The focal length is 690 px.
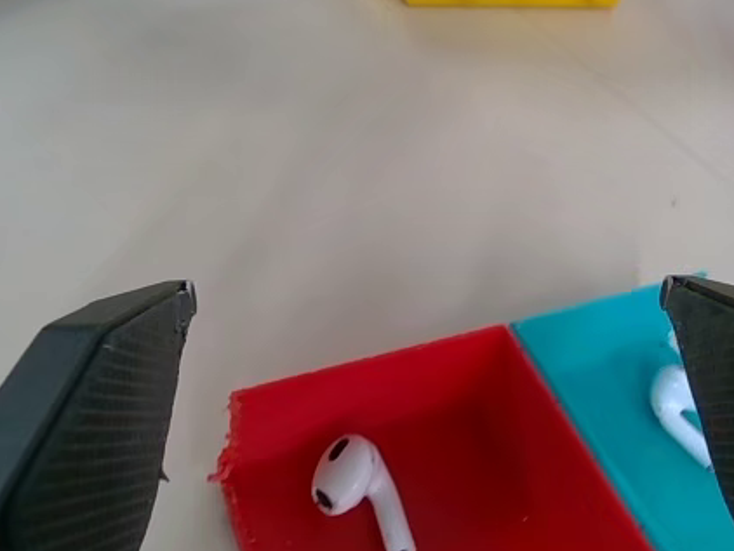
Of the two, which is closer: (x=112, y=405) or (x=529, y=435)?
(x=112, y=405)

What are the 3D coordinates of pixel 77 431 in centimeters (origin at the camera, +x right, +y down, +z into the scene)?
(-2.7, 1.5, 6.6)

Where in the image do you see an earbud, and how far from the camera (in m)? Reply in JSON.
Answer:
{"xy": [357, 487], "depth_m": 0.176}

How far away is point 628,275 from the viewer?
271 mm

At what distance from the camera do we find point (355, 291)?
0.801 feet

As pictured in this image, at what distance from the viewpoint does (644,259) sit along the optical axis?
0.28m

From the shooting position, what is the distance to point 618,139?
34.6 cm

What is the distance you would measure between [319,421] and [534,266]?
0.12m

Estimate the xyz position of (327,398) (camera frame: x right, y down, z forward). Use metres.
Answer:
(-0.010, 0.031, 0.175)

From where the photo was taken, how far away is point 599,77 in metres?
0.39

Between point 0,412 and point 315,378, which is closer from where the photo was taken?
point 0,412

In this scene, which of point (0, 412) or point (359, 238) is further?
point (359, 238)

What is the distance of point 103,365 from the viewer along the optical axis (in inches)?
2.83

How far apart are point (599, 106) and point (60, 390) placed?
356 mm

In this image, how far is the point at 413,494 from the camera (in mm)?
189

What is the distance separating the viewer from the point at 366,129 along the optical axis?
1.032 feet

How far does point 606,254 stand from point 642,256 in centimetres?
1.7

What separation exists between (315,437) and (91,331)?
12.0 cm
